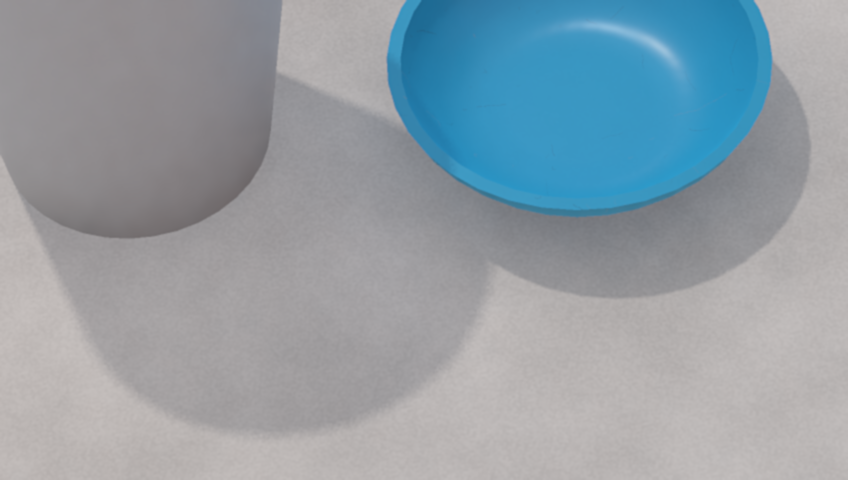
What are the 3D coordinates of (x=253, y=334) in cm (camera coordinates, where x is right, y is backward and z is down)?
(-3.6, -72.0, 2.0)

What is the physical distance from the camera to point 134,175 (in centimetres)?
71.4

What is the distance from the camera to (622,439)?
700 mm

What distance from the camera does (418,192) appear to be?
741mm

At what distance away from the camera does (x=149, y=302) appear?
72.6 cm

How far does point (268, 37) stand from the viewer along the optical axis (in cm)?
70.8

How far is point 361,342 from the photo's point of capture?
0.717 meters

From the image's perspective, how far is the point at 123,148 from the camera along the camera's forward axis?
705mm

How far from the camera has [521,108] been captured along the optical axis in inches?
29.47

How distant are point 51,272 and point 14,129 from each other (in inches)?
1.45

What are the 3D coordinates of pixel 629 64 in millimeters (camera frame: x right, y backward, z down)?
(45, -755, -38)

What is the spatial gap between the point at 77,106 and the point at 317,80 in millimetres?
84

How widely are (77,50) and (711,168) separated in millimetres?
136

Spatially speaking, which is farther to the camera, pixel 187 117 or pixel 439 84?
pixel 439 84

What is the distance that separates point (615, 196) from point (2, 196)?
0.134m

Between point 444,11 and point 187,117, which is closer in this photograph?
point 187,117
